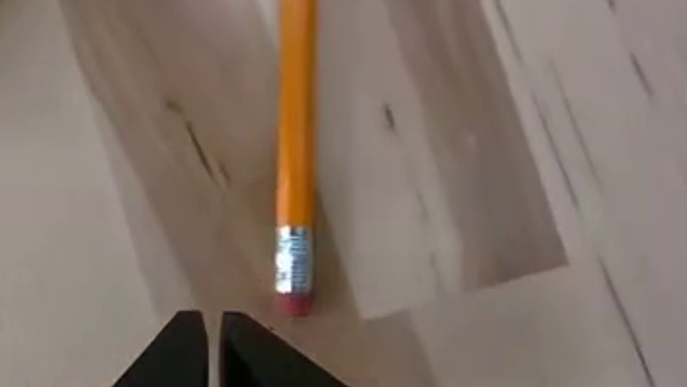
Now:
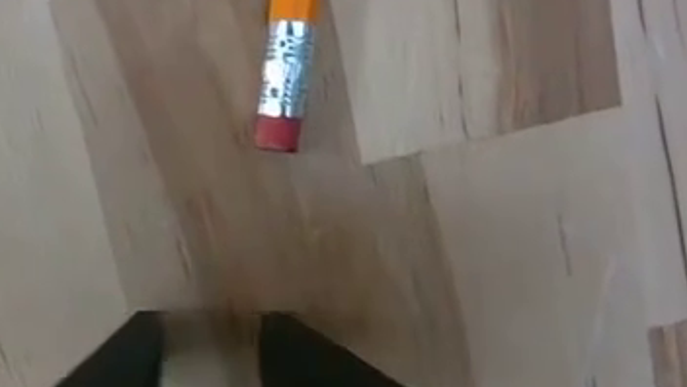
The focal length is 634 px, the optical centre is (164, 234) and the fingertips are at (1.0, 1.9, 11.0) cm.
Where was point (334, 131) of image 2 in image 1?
[338, 299]
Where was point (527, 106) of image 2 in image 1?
[488, 268]
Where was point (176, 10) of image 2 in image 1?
[213, 222]
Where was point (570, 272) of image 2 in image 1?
out of view
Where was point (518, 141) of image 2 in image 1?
[485, 296]
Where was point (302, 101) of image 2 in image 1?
[308, 280]
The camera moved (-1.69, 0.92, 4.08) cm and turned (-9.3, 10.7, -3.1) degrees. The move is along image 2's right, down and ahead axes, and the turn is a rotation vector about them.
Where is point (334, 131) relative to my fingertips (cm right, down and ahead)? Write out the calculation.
Same point in image 1: (338, 299)
Lens distortion: small
With the camera's turn undone = (338, 299) rotated by (9.3, -10.7, 3.1) degrees = (214, 201)
Disparity in x = 214 - 334 = -120 px
Pixels from centre = 214 - 164 = 50 px
Depth = (focal length * move right - pixels from centre * move ahead) / disparity = (634 * (-1.69) - 50 * 4.08) / (-120) = (-1071.46 - 204) / (-120) = -1275.46 / (-120) = 10.6 cm
Right of the camera = (x - centre x) * depth / focal length = (334 - 164) * 10.6 / 634 = 2.8 cm
Down from the camera = (y - centre y) * depth / focal length = (131 - 234) * 10.6 / 634 = -1.7 cm
Offset = (right, down, depth) - fingertips = (2.8, -1.7, 10.6) - (1.0, 1.9, 11.0) = (1.8, -3.6, -0.4) cm
Between the fingers? no
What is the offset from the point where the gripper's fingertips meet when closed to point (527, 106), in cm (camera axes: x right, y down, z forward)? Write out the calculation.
Same point in image 1: (488, 268)
Lens distortion: small
With the camera's turn undone = (488, 268) rotated by (9.3, -10.7, 3.1) degrees = (351, 179)
Disparity in x = 351 - 527 = -176 px
Pixels from centre = 351 - 164 = 187 px
Depth = (focal length * move right - pixels from centre * move ahead) / disparity = (634 * (-1.69) - 187 * 4.08) / (-176) = (-1071.46 - 762.96) / (-176) = -1834.42 / (-176) = 10.4 cm
Right of the camera = (x - centre x) * depth / focal length = (527 - 164) * 10.4 / 634 = 6.0 cm
Down from the camera = (y - centre y) * depth / focal length = (106 - 234) * 10.4 / 634 = -2.1 cm
Offset = (right, down, depth) - fingertips = (6.0, -2.1, 10.4) - (1.0, 1.9, 11.0) = (5.0, -4.0, -0.6) cm
Between the fingers? no
